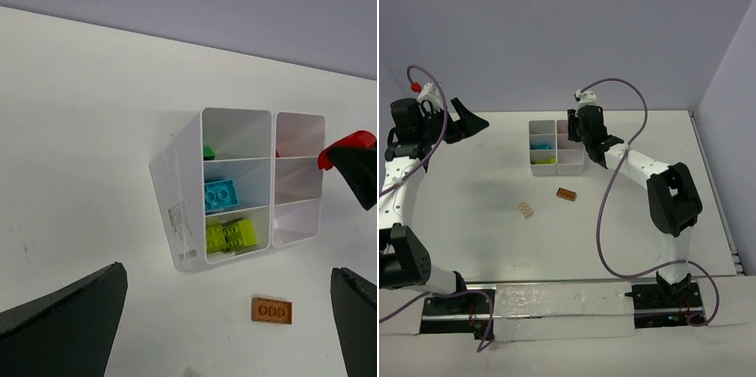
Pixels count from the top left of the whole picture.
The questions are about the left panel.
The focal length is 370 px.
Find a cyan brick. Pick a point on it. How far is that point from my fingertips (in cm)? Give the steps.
Where the fingertips would meet: at (227, 272), depth ≈ 14.9 cm
Cyan brick: at (220, 194), depth ≈ 43.7 cm
Forward = object depth - fingertip depth = 43.7 - 14.9 = 28.8 cm
Right of the fingertips ≈ -2.0 cm
Down from the fingertips ≈ -5.8 cm
Straight-line distance = √(forward² + right² + down²) = √(28.8² + (-2.0)² + (-5.8)²) = 29.4 cm
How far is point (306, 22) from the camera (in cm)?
56.4
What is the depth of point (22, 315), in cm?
9.1
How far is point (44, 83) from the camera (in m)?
0.398
